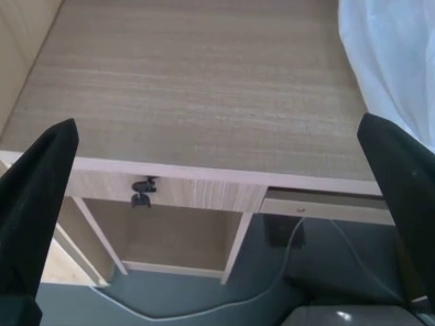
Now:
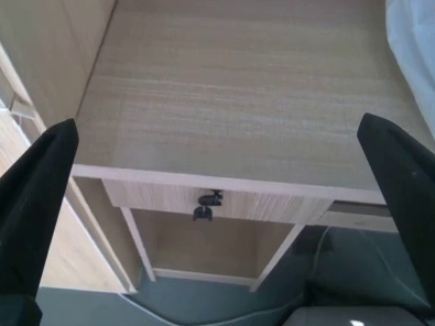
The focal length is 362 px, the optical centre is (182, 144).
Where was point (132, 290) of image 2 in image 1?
[103, 283]
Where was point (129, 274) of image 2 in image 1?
[97, 267]
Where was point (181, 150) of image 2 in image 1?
[113, 137]
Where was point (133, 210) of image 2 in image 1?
[85, 200]
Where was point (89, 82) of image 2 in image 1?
[31, 72]
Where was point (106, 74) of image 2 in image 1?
[48, 65]
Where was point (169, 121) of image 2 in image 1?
[104, 110]
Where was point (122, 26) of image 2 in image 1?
[70, 19]
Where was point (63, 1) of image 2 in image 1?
out of view
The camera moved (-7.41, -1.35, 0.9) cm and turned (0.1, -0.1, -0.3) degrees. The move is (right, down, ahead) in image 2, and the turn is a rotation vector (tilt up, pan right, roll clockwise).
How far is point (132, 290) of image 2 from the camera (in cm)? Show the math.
Same point in image 1: (103, 283)
Lens distortion: small
Corrected for the turn = (103, 283) rotated by (-0.1, 0.1, 0.3) degrees = (103, 283)
Parallax in x = 103 - 132 = -29 px
Pixels from centre = 103 - 182 = -79 px
Depth = (focal length * move right - pixels from centre * move ahead) / parallax = (362 * (-7.41) - (-79) * 0.9) / (-29) = (-2682.42 - (-71.1)) / (-29) = -2611.32 / (-29) = 90.0 cm
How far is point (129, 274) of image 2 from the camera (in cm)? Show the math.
Same point in image 1: (97, 267)
Lens distortion: small
Corrected for the turn = (97, 267) rotated by (-0.1, 0.1, 0.3) degrees = (97, 267)
Parallax in x = 97 - 129 = -32 px
Pixels from centre = 97 - 182 = -85 px
Depth = (focal length * move right - pixels from centre * move ahead) / parallax = (362 * (-7.41) - (-85) * 0.9) / (-32) = (-2682.42 - (-76.5)) / (-32) = -2605.92 / (-32) = 81.4 cm
